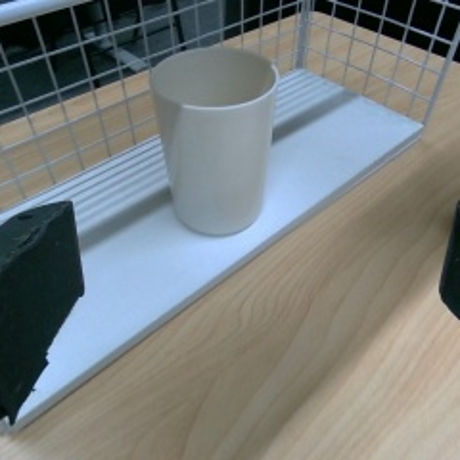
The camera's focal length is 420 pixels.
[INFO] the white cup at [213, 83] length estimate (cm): 11.5
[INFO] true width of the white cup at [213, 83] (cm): 6.4
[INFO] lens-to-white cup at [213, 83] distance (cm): 26.8
